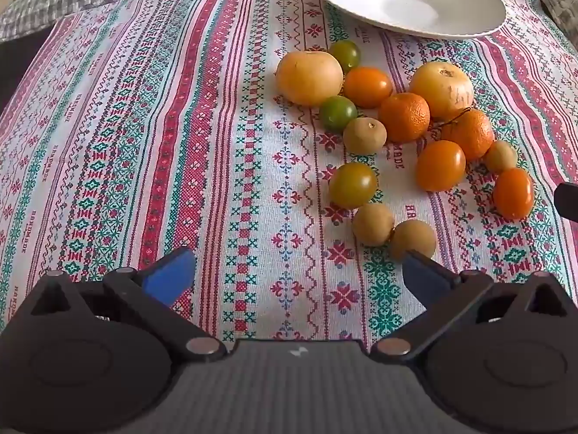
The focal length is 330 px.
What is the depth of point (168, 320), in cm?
6.8
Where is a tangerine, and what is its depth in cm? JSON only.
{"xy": [404, 113], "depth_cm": 20.7}
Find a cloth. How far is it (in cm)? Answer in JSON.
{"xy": [148, 133], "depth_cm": 24.7}
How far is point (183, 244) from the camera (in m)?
0.20
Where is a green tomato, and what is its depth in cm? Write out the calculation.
Pixel: (336, 111)
Edge pixels: (324, 126), (349, 99)
Apparent size = sqrt((349 - 324)**2 + (126 - 99)**2) = 37 px
Real size ~ 2.7 cm
Depth = focal length * real size / apparent size = 330 * 2.7 / 37 = 24.1 cm
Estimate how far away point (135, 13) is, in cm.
36.8
